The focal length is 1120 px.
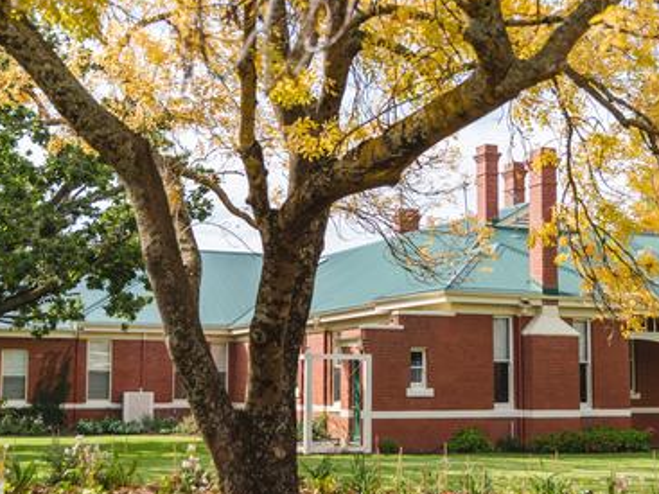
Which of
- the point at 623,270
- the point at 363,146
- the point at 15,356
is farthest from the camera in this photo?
the point at 15,356

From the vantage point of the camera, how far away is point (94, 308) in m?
35.2

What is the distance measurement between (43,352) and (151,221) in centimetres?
2626

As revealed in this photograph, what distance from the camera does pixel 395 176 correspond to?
788 centimetres

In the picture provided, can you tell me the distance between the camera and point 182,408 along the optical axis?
3557 centimetres

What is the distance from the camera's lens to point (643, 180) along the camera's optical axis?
11251 mm

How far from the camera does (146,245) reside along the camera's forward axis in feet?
31.1

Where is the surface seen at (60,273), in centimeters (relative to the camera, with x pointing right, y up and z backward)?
(-518, -52, -2187)

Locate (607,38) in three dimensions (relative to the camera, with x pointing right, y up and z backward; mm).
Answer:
(2004, 1501, -7968)

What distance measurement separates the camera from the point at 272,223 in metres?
9.24

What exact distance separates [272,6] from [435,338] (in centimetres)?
2128

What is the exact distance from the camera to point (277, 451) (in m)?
9.61

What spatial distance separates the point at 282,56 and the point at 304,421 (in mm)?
16877

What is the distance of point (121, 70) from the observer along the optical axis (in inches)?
430

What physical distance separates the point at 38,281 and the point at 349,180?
1529 centimetres

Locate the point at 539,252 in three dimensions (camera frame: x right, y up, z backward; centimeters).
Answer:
(517, -13, -2734)

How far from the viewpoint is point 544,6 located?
979cm

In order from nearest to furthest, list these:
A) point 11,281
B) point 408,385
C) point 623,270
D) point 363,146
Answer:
point 363,146 → point 623,270 → point 11,281 → point 408,385

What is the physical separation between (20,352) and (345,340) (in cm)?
1185

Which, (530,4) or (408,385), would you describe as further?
(408,385)

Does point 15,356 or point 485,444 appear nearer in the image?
point 485,444

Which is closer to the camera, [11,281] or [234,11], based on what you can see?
[234,11]

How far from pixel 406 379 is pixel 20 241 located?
30.2 feet
